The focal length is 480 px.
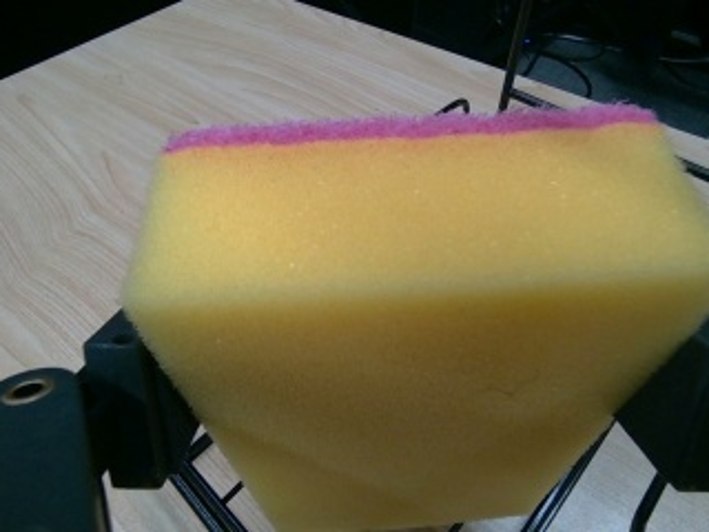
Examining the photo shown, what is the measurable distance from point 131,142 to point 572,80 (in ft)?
5.156

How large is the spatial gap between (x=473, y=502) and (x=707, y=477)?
0.154ft

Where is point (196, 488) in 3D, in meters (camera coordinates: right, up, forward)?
(-0.044, -0.062, 0.135)

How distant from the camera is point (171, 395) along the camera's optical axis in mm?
76

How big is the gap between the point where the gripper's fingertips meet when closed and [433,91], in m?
0.261

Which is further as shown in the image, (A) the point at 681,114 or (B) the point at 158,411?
(A) the point at 681,114

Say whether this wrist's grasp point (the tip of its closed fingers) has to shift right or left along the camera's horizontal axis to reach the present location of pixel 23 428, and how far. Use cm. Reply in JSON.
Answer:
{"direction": "left", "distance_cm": 5.0}

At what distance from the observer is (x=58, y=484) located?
50 millimetres

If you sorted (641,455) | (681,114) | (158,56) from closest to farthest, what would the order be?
(641,455), (158,56), (681,114)

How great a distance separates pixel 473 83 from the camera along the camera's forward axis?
0.341 meters

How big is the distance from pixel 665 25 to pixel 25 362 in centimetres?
151.5

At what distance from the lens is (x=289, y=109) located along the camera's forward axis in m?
0.329

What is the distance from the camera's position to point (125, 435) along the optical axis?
7.2cm

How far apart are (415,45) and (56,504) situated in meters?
0.394

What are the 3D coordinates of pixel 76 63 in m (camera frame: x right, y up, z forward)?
(-0.225, 0.164, 0.389)

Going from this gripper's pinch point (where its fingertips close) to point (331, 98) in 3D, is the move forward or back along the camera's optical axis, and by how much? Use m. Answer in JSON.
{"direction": "forward", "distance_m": 0.224}

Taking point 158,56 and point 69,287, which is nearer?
point 69,287

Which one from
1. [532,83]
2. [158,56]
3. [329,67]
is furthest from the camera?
[158,56]

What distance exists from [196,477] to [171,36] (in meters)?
0.388

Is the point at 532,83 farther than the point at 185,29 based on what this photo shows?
No

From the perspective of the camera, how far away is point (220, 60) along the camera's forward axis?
0.377 meters

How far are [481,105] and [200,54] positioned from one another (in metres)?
0.227

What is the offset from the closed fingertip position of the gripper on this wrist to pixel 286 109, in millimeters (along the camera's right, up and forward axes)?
(-56, 113, 217)

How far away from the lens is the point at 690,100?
1.438 m

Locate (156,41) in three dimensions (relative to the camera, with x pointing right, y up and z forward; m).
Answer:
(-0.167, 0.190, 0.407)

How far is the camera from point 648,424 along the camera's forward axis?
0.077m

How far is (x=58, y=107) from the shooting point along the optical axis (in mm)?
347
